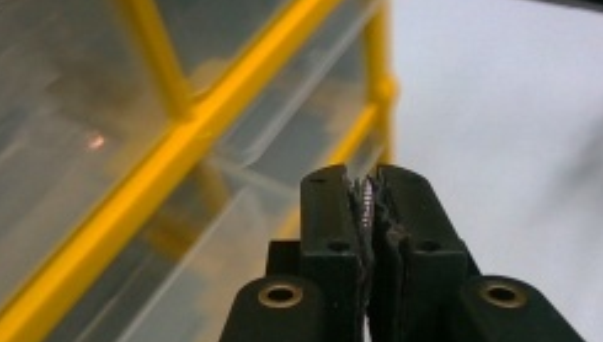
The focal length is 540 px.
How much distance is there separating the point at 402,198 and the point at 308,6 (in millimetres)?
139

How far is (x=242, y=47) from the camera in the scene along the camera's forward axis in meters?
0.19

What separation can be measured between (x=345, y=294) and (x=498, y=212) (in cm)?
34.1

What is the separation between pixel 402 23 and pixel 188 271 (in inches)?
17.39

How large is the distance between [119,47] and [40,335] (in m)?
0.08

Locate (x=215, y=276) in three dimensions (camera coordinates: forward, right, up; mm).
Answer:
(187, -30, -37)

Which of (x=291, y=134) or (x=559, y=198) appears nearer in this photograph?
(x=291, y=134)

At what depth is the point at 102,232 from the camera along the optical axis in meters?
0.16

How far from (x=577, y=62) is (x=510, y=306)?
475 mm

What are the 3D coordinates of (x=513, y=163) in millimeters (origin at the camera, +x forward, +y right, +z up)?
(415, 166, 6)

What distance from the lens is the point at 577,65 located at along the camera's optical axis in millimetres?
473

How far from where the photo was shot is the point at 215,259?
0.600ft

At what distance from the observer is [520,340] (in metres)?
0.06

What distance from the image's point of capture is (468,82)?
18.92 inches

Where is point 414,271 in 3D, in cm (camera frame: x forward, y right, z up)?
(7.7, 1.6, -1.5)

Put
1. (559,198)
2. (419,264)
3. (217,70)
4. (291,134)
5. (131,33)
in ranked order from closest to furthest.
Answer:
(419,264) < (131,33) < (217,70) < (291,134) < (559,198)

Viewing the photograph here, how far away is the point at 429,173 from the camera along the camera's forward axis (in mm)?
421

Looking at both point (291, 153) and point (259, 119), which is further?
point (291, 153)

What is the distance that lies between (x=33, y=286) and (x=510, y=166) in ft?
1.18

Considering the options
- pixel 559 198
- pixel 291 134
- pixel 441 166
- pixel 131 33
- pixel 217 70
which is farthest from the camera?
pixel 441 166

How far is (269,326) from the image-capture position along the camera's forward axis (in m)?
0.07

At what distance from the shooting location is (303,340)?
63mm

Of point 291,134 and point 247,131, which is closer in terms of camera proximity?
point 247,131
